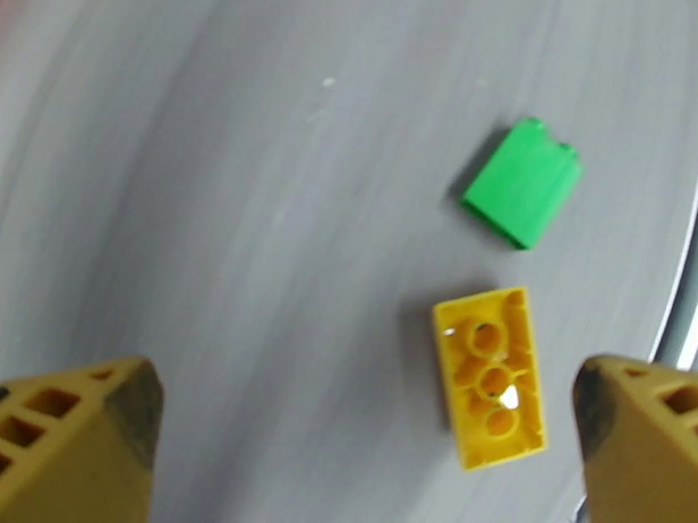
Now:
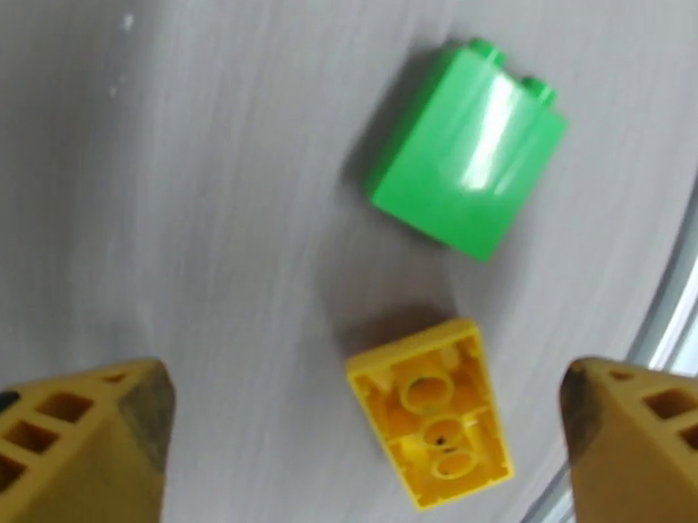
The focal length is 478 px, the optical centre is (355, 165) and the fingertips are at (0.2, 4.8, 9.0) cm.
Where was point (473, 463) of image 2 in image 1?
[514, 426]
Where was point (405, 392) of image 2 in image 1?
[472, 334]
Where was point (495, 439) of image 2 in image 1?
[534, 401]
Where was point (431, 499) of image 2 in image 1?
[477, 461]
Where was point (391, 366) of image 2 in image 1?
[466, 305]
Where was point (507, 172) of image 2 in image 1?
[547, 194]
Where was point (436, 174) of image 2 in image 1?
[505, 188]
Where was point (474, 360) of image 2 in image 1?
[523, 317]
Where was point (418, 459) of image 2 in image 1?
[472, 411]
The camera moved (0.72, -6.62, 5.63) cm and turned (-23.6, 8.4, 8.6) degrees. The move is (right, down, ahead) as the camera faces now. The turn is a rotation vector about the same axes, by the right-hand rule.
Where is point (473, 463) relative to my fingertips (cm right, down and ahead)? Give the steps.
In image 1: (514, 426)
Lens distortion: small
Without the rotation = (514, 426) rotated by (23.6, -8.4, -8.6) degrees = (444, 185)
Shift in y = 185 - 463 = -278 px
Pixels from centre = 185 - 165 = 20 px
Depth = (focal length * move down - pixels from centre * move ahead) / shift = (478 * (-6.62) - 20 * 5.63) / (-278) = (-3164.36 - 112.6) / (-278) = -3276.96 / (-278) = 11.8 cm
Right of the camera: about 3.5 cm
Down from the camera: about 9.0 cm
Offset = (right, down, depth) - fingertips = (3.5, 9.0, 11.8) - (0.2, 4.8, 9.0) = (3.3, 4.2, 2.8) cm
Between the fingers? no
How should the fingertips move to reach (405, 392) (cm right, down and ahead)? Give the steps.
In image 1: (472, 334)
Lens distortion: small
Without the rotation = (472, 334) rotated by (23.6, -8.4, -8.6) degrees = (403, 117)
Shift in y = 117 - 392 = -275 px
Pixels from centre = 117 - 165 = -48 px
Depth = (focal length * move down - pixels from centre * move ahead) / shift = (478 * (-6.62) - (-48) * 5.63) / (-275) = (-3164.36 - (-270.24)) / (-275) = -2894.12 / (-275) = 10.5 cm
Right of the camera: about 1.2 cm
Down from the camera: about 5.5 cm
Offset = (right, down, depth) - fingertips = (1.2, 5.5, 10.5) - (0.2, 4.8, 9.0) = (1.0, 0.7, 1.5) cm
Between the fingers? maybe
